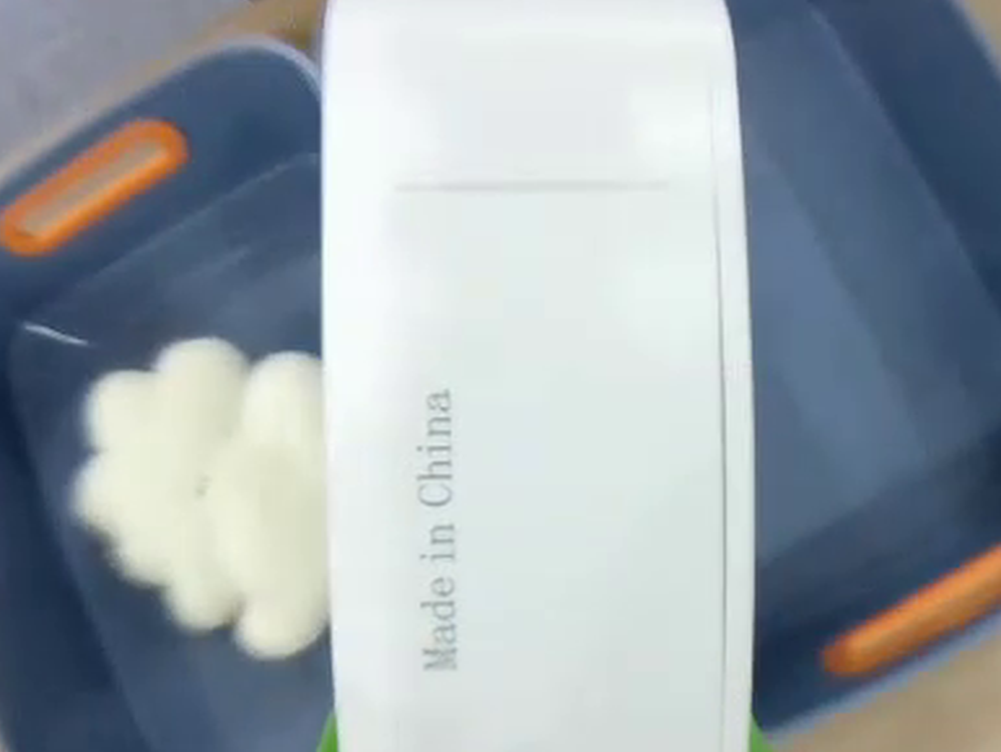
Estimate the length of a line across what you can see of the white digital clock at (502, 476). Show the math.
True size ≈ 4.8 cm
Edges: (326, 481), (752, 469)
Size in the image = sqrt((752 - 326)^2 + (481 - 469)^2) = 426 px
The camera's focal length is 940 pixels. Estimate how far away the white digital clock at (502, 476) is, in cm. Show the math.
Distance = focal length * true size / size in the image = 940 * 4.8 / 426 = 10.6 cm
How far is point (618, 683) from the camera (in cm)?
10.6
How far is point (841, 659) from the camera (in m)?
0.290
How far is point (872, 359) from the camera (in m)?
0.355
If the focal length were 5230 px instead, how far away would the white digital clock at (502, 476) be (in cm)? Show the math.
Distance = focal length * true size / size in the image = 5230 * 4.8 / 426 = 58.9 cm
